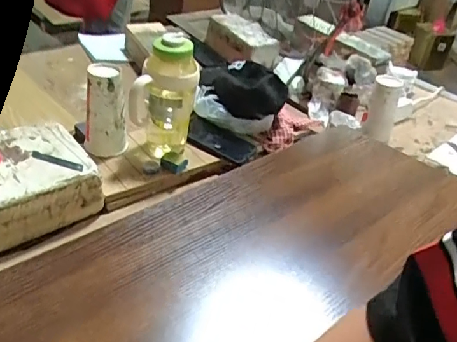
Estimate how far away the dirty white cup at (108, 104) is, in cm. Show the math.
Edges: (108, 63), (104, 157)
True size ≈ 18.9 cm
Size in pixels = √((108 − 104)² + (157 − 63)²) = 94 px
Focal length ≈ 480 px
Depth = focal length × true size / size in pixels = 480 × 18.9 / 94 = 96.5 cm
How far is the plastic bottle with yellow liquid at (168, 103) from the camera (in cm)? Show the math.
Edges: (180, 32), (153, 158)
True size ≈ 25.2 cm
Size in pixels = √((180 − 153)² + (158 − 32)²) = 129 px
Depth = focal length × true size / size in pixels = 480 × 25.2 / 129 = 93.8 cm
